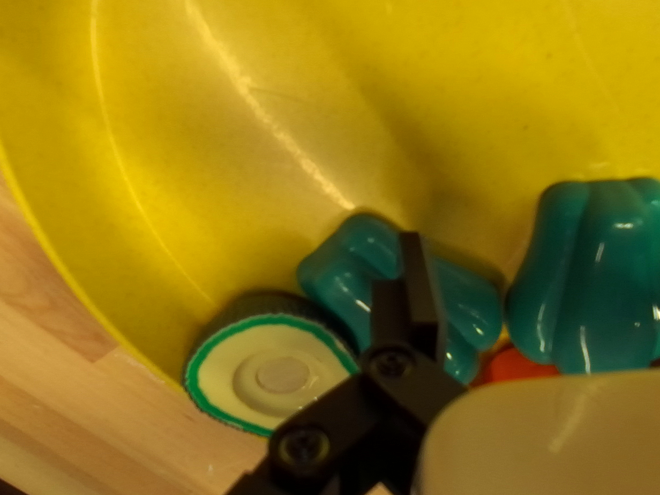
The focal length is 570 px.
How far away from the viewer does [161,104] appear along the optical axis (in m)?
0.147

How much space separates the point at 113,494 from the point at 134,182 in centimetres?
17.2

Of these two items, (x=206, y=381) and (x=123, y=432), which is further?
(x=123, y=432)

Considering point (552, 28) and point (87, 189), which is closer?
point (552, 28)

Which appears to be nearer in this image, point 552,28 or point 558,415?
point 558,415

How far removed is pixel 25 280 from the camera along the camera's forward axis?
191 millimetres

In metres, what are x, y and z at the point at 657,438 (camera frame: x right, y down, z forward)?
(0.040, 0.023, 0.067)

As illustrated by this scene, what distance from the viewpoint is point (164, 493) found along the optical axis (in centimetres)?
25.9

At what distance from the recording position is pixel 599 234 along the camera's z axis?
5.51 inches

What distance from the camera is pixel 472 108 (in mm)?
141

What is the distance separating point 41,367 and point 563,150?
19.5cm

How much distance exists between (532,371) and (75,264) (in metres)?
0.136

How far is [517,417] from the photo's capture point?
0.235 ft

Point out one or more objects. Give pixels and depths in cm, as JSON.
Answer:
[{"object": "green-rimmed slice", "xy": [274, 374], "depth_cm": 17.1}]

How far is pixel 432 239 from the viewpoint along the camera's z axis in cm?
16.4

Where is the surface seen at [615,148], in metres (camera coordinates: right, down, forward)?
(0.073, -0.025, 0.143)

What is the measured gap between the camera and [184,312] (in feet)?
0.588

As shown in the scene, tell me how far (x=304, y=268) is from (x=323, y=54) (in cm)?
6.1
